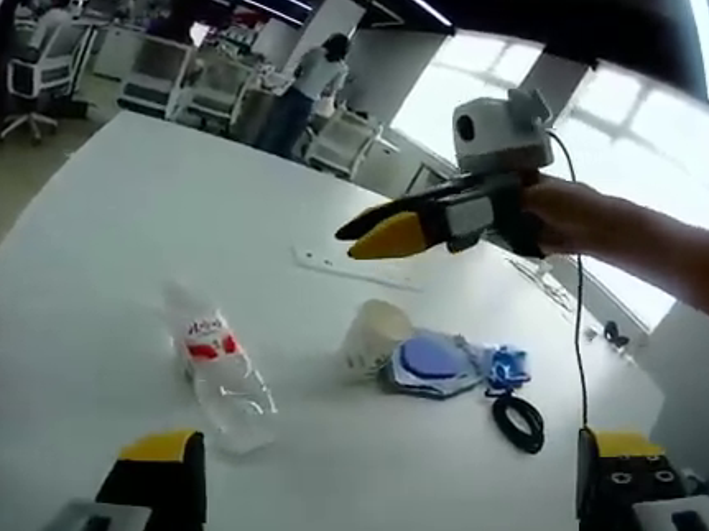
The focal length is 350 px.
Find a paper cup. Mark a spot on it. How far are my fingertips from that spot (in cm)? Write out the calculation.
Where the fingertips would meet: at (384, 415), depth: about 12.4 cm
Paper cup: at (379, 327), depth: about 36.8 cm
Forward = object depth - fingertip depth = 36.8 - 12.4 = 24.4 cm
Right of the fingertips: about -1.0 cm
Down from the fingertips: about -0.1 cm
Total distance = sqrt(forward^2 + right^2 + down^2) = sqrt(24.4^2 + (-1.0)^2 + (-0.1)^2) = 24.4 cm
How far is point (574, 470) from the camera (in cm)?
45.1
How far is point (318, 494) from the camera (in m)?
0.25
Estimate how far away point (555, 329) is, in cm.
106.3
